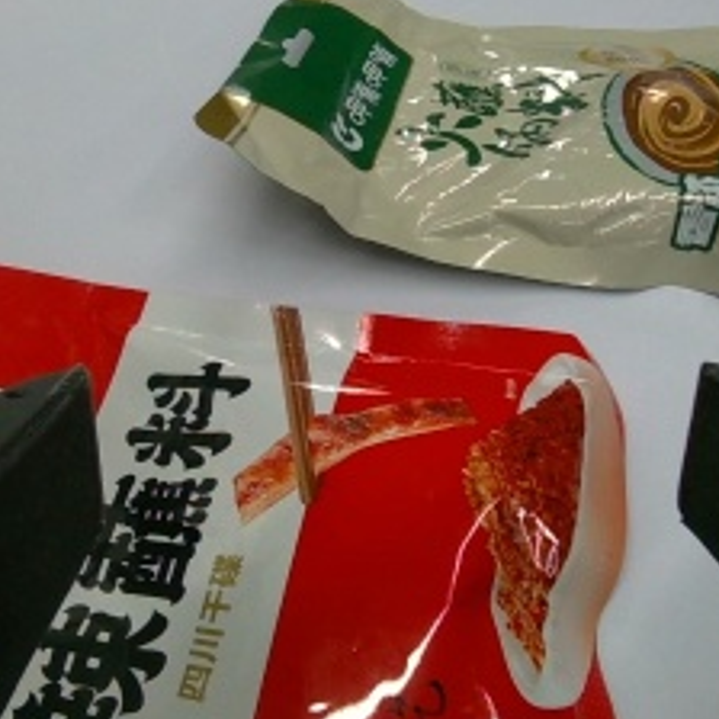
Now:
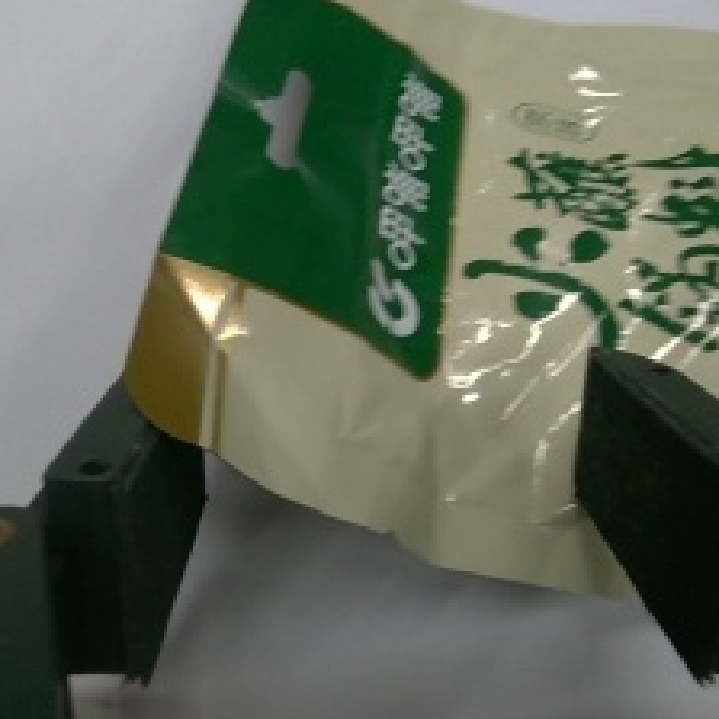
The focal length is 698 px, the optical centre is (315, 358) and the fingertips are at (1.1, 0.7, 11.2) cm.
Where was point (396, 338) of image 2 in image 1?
[347, 149]
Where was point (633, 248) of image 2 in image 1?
[497, 123]
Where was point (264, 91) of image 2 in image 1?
[285, 35]
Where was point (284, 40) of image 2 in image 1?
[300, 17]
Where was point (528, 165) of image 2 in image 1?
[443, 87]
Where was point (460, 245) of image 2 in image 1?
[396, 121]
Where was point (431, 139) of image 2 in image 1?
[387, 75]
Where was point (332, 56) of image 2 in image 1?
[328, 28]
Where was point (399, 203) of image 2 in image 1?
[360, 96]
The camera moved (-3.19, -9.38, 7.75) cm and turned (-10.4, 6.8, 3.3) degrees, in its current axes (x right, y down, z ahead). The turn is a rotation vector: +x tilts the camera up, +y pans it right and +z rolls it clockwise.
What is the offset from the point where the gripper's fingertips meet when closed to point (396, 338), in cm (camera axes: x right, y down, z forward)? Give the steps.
Same point in image 1: (347, 149)
Lens distortion: small
Without the rotation = (347, 149) rotated by (10.4, -6.8, -3.3) degrees = (246, 1)
Disparity in y = 1 - 338 = -337 px
Pixels from centre = 1 - 358 = -357 px
Depth = (focal length * move down - pixels from centre * move ahead) / disparity = (698 * (-9.38) - (-357) * 7.75) / (-337) = (-6547.24 - (-2766.75)) / (-337) = -3780.49 / (-337) = 11.2 cm
Right of the camera = (x - centre x) * depth / focal length = (396 - 315) * 11.2 / 698 = 1.3 cm
Down from the camera = (y - centre y) * depth / focal length = (338 - 358) * 11.2 / 698 = -0.3 cm
From the fingertips = (right, down, depth) - fingertips = (1.3, -0.3, 11.2) - (1.1, 0.7, 11.2) = (0.2, -1.0, 0.0) cm
Is that point where the fingertips would close? yes
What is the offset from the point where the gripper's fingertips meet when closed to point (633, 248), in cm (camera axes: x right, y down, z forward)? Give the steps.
Same point in image 1: (497, 123)
Lens distortion: small
Without the rotation = (497, 123) rotated by (10.4, -6.8, -3.3) degrees = (404, -30)
Disparity in y = -30 - 248 = -278 px
Pixels from centre = -30 - 358 = -388 px
Depth = (focal length * move down - pixels from centre * move ahead) / disparity = (698 * (-9.38) - (-388) * 7.75) / (-278) = (-6547.24 - (-3007)) / (-278) = -3540.24 / (-278) = 12.7 cm
Right of the camera = (x - centre x) * depth / focal length = (633 - 315) * 12.7 / 698 = 5.8 cm
Down from the camera = (y - centre y) * depth / focal length = (248 - 358) * 12.7 / 698 = -2.0 cm
From the fingertips = (right, down, depth) - fingertips = (5.8, -2.0, 12.7) - (1.1, 0.7, 11.2) = (4.7, -2.7, 1.5) cm
Is that point where the fingertips would close? no
